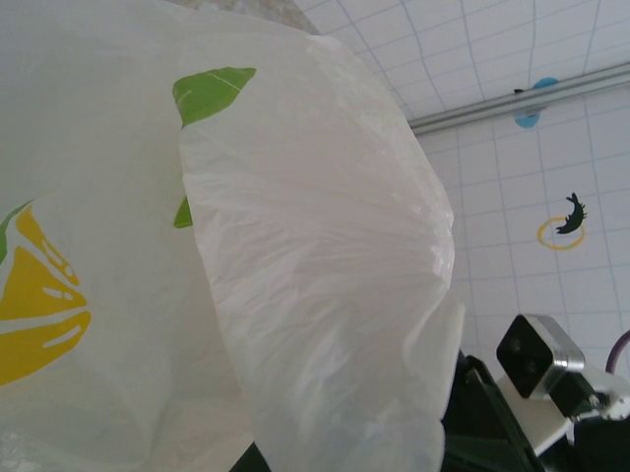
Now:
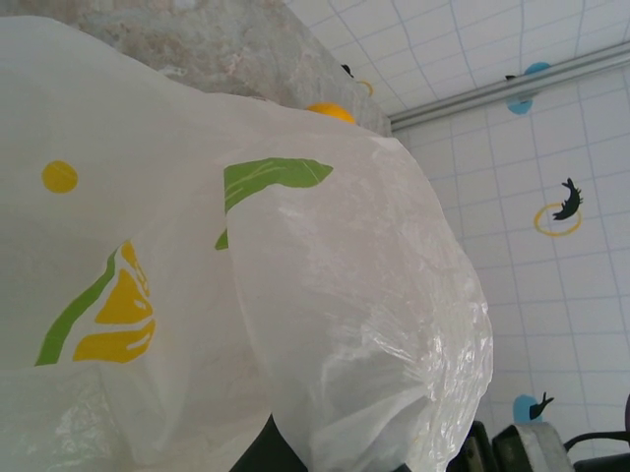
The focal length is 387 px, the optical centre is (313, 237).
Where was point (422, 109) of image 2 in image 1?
[430, 119]
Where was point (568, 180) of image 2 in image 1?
[572, 194]
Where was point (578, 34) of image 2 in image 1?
[587, 52]
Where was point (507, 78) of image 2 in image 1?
[515, 91]
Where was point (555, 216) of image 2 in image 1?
[559, 230]
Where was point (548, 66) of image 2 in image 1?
[557, 81]
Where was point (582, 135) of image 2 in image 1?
[587, 150]
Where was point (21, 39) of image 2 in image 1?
[56, 44]
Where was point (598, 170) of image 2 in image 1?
[603, 186]
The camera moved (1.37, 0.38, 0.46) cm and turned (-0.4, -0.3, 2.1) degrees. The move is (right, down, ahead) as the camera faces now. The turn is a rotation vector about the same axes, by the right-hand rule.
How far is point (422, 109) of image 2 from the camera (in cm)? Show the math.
Same point in image 1: (430, 119)
Lens distortion: small
Without the rotation = (430, 119) rotated by (0.4, 0.3, -2.1) degrees = (428, 112)
Shift in x = 428 - 422 = 6 px, too small to triangulate
Depth by eye ≈ 88.3 cm
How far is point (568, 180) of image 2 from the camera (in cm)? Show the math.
Same point in image 1: (572, 194)
Lens distortion: small
Without the rotation = (572, 194) rotated by (0.4, 0.3, -2.1) degrees = (573, 182)
Shift in x = 573 - 568 = 5 px, too small to triangulate
Depth by eye ≈ 75.4 cm
